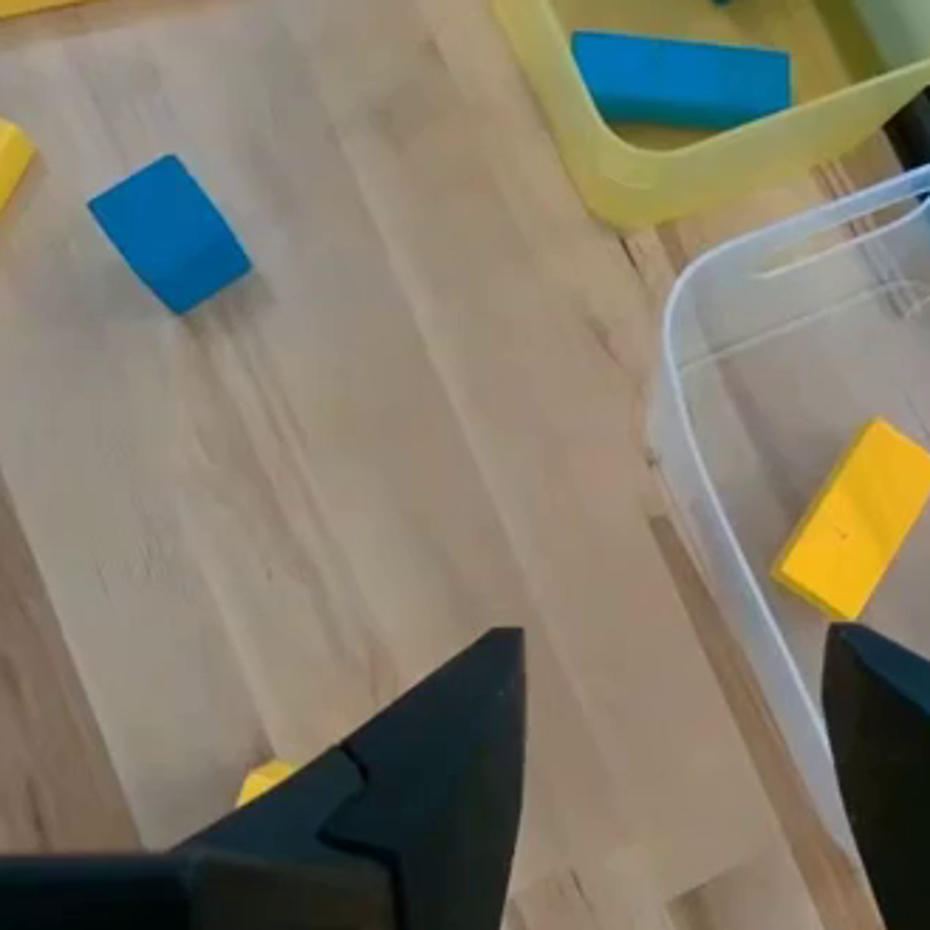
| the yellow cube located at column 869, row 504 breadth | 3 cm |
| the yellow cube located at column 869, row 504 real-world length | 6 cm |
